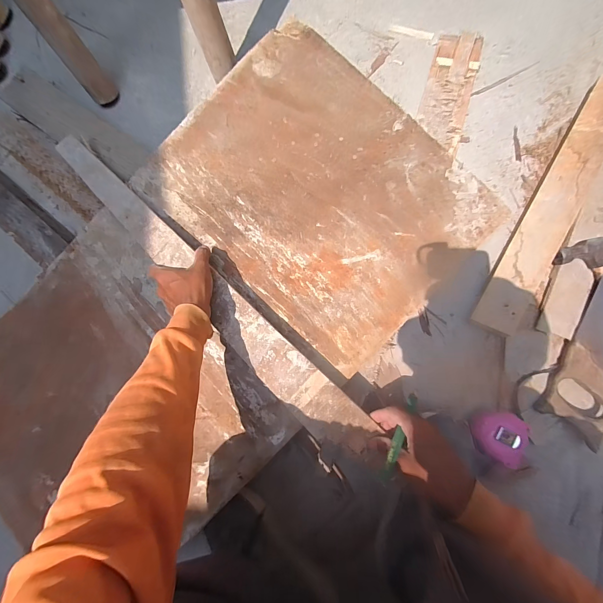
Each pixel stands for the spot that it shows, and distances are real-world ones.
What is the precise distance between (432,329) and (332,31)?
0.622 metres

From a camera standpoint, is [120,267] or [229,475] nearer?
[229,475]

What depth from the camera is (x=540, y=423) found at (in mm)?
453

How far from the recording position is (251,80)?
1.699 feet

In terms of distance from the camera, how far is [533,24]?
1.699ft

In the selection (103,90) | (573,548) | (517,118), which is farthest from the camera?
(103,90)

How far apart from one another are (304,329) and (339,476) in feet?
0.897

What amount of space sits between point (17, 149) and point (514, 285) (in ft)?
3.477

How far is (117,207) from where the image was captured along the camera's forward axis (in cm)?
49.9

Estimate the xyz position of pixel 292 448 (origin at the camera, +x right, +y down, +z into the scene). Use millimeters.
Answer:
(-17, 277, 528)

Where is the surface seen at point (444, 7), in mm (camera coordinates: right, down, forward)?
(277, -569, 543)

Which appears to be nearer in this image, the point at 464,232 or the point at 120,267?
the point at 464,232

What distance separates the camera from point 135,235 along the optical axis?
49.1cm

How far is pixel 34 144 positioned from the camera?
0.643m

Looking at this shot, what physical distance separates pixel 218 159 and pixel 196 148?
0.051m

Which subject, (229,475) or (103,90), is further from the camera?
(103,90)

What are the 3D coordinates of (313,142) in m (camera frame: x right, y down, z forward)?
(0.022, -0.281, 0.496)

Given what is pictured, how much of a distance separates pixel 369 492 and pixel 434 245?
438mm

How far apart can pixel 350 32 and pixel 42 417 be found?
94.6 centimetres

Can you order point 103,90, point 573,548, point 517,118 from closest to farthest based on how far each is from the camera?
point 573,548 < point 517,118 < point 103,90

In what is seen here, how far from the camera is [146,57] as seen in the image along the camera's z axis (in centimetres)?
62.1

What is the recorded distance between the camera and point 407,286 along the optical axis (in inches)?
17.97

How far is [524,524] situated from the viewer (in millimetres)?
292
